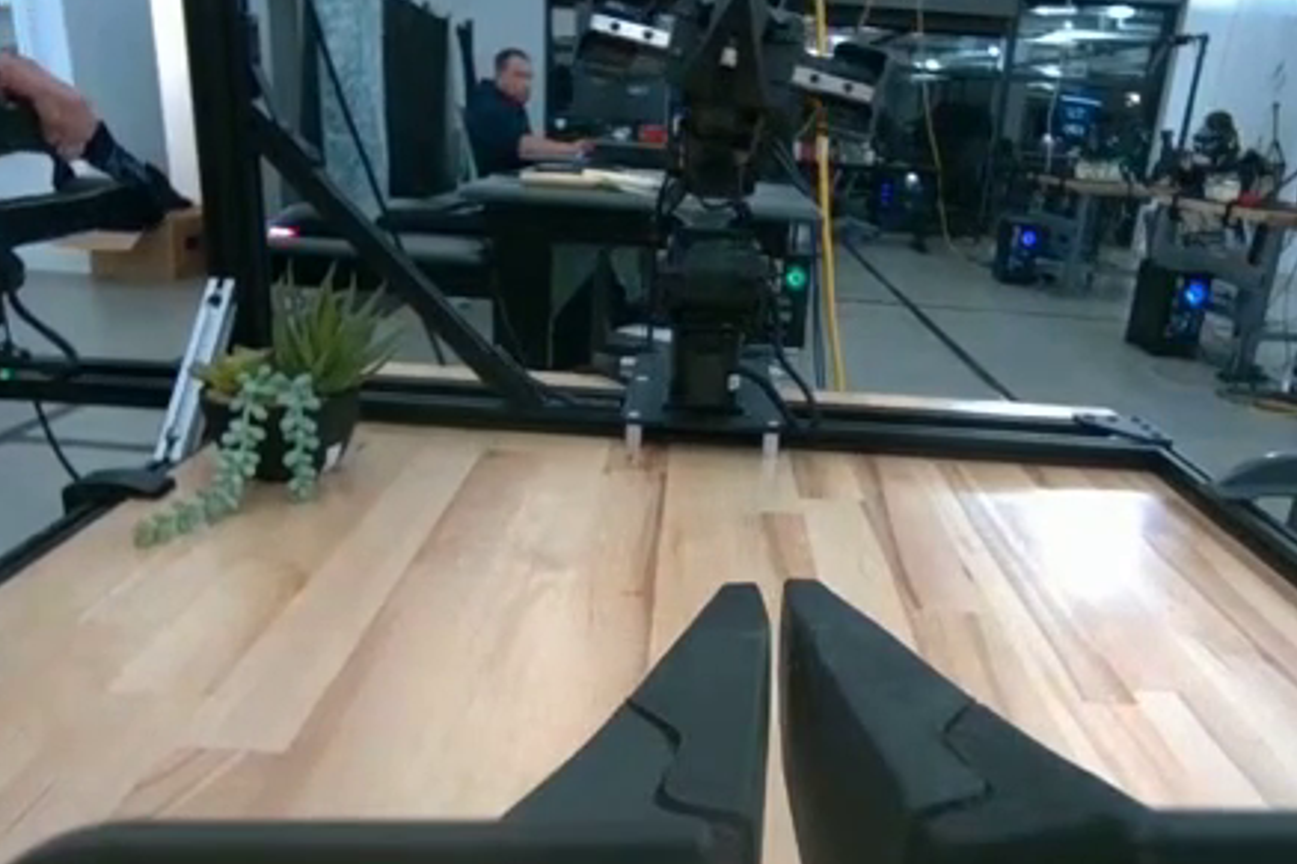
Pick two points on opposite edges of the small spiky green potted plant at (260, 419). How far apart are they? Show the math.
Actual span ~ 9.1 cm
Edge pixels: (205, 392), (338, 458)
Span in the image = sqrt((338 - 205)**2 + (458 - 392)**2) = 148 px
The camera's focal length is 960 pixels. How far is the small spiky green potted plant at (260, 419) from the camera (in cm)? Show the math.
Distance from the camera = focal length * actual span / span in the image = 960 * 9.1 / 148 = 59.0 cm
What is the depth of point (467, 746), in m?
0.39
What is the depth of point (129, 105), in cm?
538.5
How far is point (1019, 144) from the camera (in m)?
5.77
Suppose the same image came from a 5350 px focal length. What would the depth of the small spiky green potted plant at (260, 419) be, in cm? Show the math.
Distance from the camera = focal length * actual span / span in the image = 5350 * 9.1 / 148 = 329.0 cm
